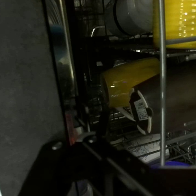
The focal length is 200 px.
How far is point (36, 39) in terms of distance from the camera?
0.330ft

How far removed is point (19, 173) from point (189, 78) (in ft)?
0.652

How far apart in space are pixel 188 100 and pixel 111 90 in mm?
147

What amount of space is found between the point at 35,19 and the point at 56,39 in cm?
5.6

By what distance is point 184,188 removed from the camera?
74 mm

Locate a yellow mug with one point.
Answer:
(189, 21)

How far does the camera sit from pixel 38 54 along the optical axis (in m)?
0.102

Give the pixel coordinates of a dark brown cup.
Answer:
(184, 95)

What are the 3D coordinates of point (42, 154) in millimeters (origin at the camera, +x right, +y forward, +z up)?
(-27, 105, -28)

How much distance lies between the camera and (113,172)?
0.087 metres

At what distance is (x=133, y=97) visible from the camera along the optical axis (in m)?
0.259

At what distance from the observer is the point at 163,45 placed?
0.142 m

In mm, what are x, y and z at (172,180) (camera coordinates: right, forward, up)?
(31, 79, -34)

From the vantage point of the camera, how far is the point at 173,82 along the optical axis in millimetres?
228

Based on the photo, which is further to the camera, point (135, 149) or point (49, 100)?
point (135, 149)

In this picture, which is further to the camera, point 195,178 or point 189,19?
point 189,19

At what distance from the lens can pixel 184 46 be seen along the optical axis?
19.7 centimetres

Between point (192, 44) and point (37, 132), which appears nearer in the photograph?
point (37, 132)

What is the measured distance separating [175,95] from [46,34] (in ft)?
0.543
